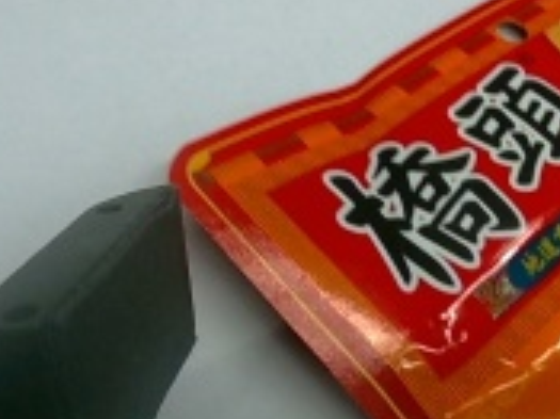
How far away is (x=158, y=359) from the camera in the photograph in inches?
3.64

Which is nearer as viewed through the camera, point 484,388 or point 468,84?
point 484,388

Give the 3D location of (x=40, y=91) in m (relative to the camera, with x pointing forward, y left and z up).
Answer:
(0.144, 0.045, 0.022)

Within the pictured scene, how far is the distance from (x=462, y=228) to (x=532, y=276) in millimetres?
16

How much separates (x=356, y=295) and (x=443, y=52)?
0.231 feet

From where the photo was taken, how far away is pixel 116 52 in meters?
0.152

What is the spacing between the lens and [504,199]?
131mm

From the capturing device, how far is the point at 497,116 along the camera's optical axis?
0.478 feet

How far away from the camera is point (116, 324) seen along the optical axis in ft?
0.269

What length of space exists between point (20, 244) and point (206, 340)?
35 mm

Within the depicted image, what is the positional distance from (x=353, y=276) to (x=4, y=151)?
0.067m

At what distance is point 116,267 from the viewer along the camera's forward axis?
0.271 feet

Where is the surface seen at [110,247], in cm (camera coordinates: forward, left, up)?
(8.4, 1.9, -0.5)

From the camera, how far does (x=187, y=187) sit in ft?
0.416

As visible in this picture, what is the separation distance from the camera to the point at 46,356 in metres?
0.070

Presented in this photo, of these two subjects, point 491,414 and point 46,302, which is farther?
point 491,414

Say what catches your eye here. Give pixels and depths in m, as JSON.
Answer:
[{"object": "red sauce packet", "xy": [491, 225], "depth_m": 0.128}]

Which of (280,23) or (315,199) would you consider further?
(280,23)
